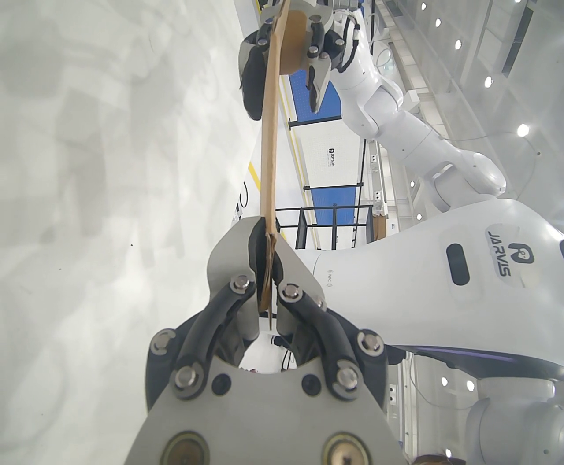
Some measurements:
the spot at pixel (434,99) distance to camera: 4425 mm
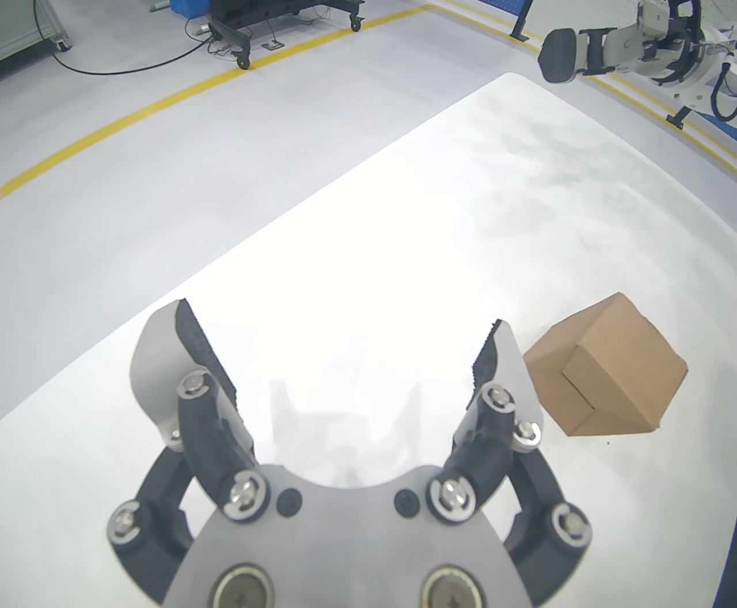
the spot at pixel (626,196) distance to camera: 410 mm
